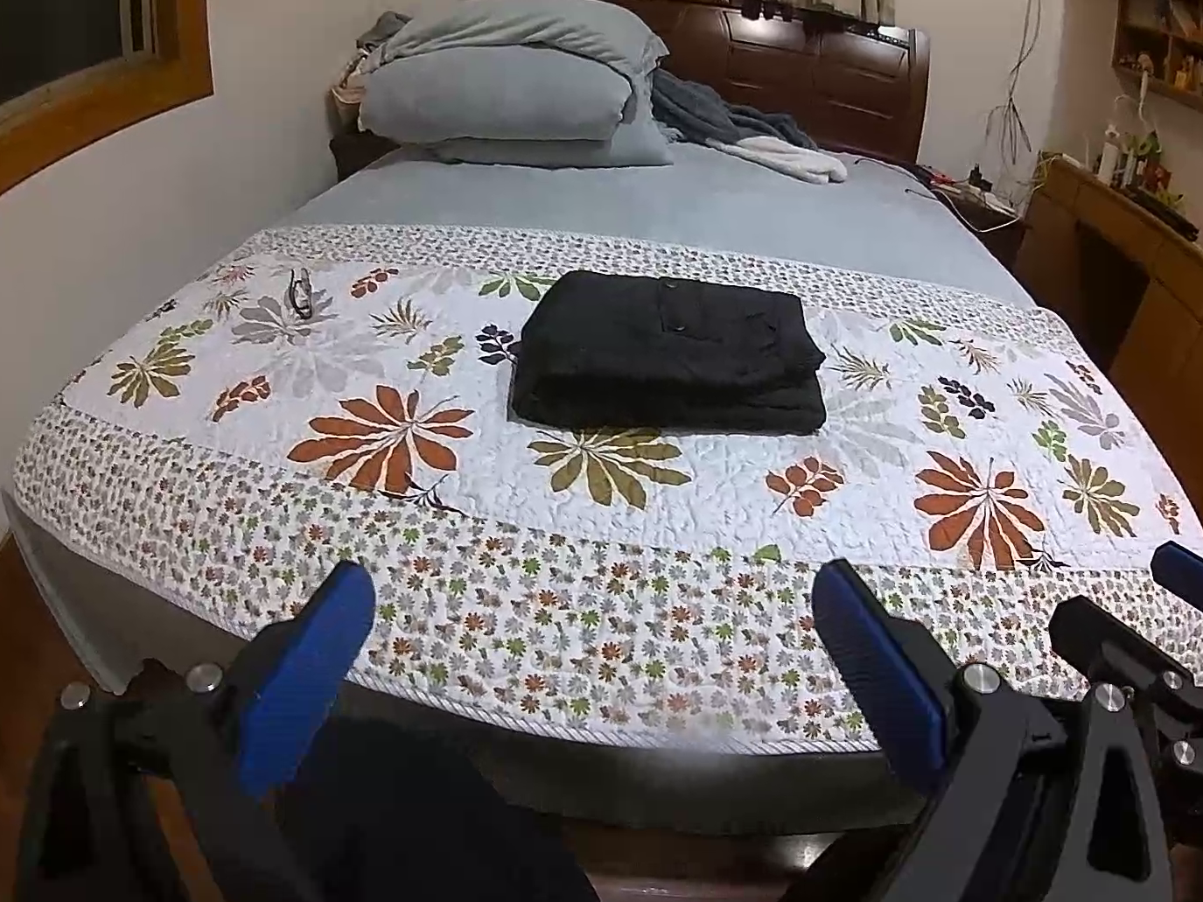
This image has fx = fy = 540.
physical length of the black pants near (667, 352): 33.6 cm
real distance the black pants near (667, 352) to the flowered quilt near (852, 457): 21.9 cm
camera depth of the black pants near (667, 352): 52.7 cm
